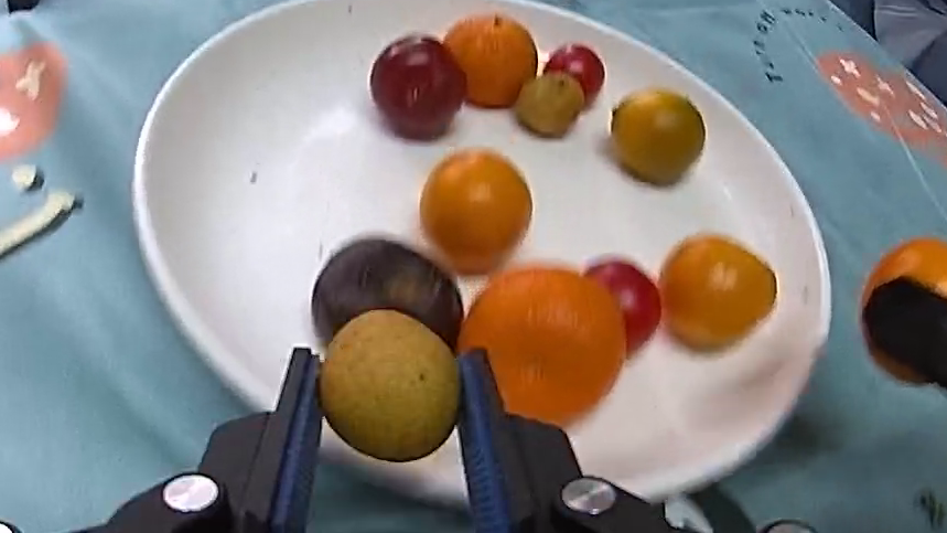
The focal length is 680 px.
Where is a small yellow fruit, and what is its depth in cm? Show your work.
Position in the image: (388, 377)
Edge pixels: (368, 455), (413, 319)
Size in the image = √((413 − 368)² + (455 − 319)²) = 143 px
True size ≈ 2.5 cm
Depth = focal length × true size / size in the image = 680 × 2.5 / 143 = 11.9 cm
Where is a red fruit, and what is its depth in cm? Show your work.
Position in the image: (419, 83)
Edge pixels: (388, 46), (448, 127)
Size in the image = √((448 − 388)² + (127 − 46)²) = 101 px
True size ≈ 4.0 cm
Depth = focal length × true size / size in the image = 680 × 4.0 / 101 = 26.9 cm
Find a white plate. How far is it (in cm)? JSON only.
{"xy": [266, 158], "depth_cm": 26.0}
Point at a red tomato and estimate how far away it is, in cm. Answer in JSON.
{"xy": [639, 302], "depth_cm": 19.8}
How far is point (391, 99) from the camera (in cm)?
26.7
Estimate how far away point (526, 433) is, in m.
0.097
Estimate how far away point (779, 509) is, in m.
0.179
